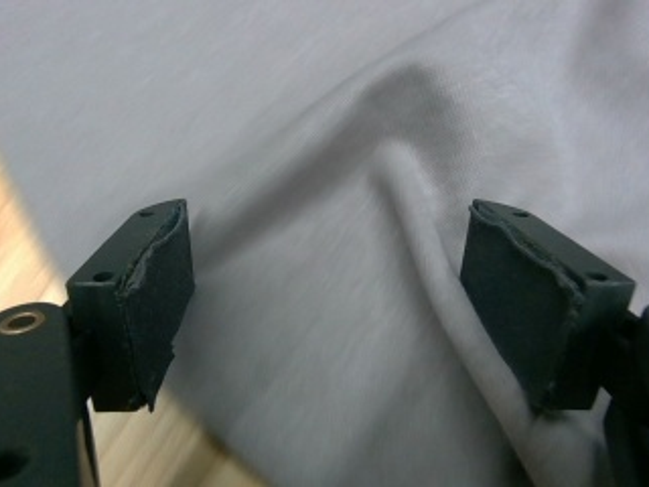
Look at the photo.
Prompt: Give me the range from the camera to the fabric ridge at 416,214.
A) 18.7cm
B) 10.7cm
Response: B

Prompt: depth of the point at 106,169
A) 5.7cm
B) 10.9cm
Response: B

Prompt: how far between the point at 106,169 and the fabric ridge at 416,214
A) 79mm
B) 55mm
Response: A

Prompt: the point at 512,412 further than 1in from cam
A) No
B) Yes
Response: B

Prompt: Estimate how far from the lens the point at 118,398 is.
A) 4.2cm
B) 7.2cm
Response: B

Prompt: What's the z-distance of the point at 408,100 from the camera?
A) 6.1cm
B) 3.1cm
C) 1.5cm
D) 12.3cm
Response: D

